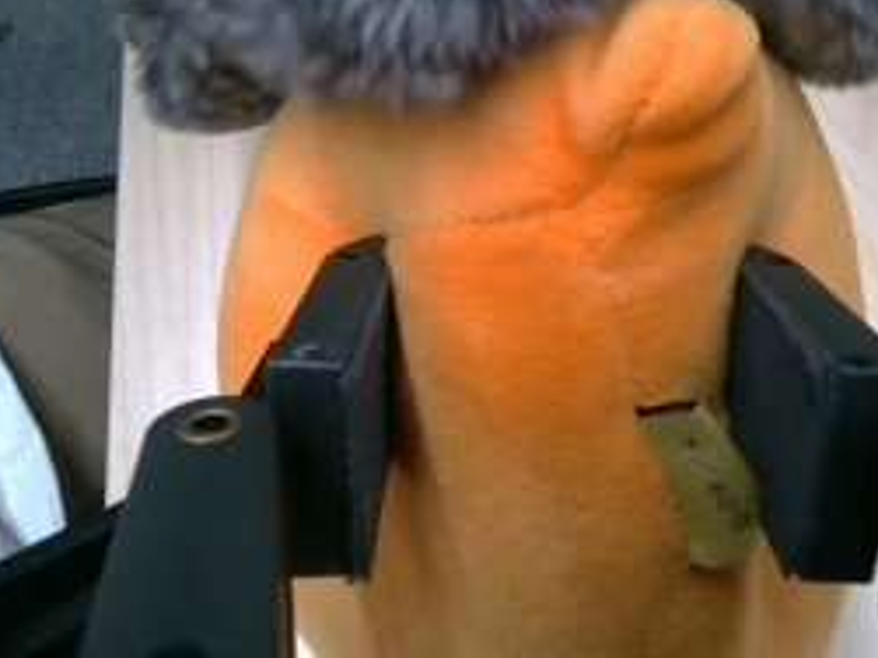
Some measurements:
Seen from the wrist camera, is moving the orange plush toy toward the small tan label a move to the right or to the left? Right
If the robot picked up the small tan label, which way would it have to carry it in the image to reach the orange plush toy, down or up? Up
